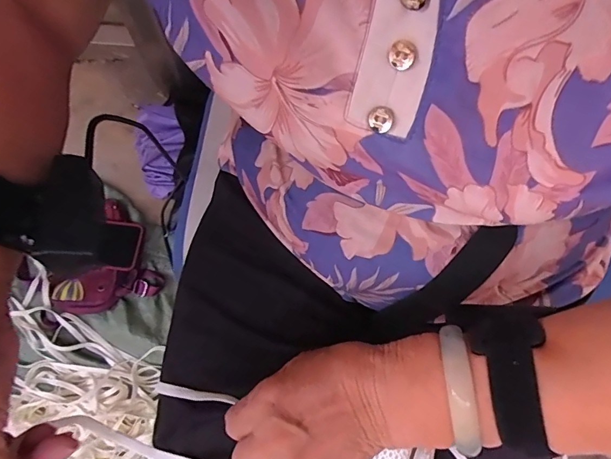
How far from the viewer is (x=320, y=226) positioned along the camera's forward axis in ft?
0.99

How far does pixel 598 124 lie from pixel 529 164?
0.03m

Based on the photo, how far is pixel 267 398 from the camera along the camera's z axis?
9.44 inches

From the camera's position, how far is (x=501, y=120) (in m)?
0.18

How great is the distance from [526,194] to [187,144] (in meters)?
0.66

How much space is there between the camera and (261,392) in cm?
24.4

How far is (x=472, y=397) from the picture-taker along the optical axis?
0.21 meters

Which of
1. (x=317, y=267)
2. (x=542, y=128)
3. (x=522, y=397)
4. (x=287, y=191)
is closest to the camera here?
(x=542, y=128)

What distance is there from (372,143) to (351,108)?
0.067 feet

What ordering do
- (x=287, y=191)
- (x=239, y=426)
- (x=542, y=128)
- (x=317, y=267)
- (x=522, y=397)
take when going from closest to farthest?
(x=542, y=128) < (x=522, y=397) < (x=239, y=426) < (x=287, y=191) < (x=317, y=267)

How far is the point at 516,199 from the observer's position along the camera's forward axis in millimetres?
204

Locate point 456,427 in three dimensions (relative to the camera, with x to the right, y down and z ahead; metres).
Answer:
(0.076, 0.099, 0.208)

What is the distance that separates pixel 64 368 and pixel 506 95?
753 mm

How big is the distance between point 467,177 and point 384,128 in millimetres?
47

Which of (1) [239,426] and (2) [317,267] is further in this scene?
(2) [317,267]

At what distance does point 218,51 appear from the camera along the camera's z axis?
228 millimetres

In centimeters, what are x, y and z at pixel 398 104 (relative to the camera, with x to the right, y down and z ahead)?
(4.4, -5.9, 20.0)

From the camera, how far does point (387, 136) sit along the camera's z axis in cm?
20.8

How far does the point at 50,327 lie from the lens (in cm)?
72.0

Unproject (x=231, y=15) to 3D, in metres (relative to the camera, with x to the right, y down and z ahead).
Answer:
(-0.034, -0.100, 0.201)

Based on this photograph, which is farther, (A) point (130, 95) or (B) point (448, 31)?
(A) point (130, 95)

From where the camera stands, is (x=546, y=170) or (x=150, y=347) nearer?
(x=546, y=170)

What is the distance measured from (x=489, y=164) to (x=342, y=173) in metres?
0.09
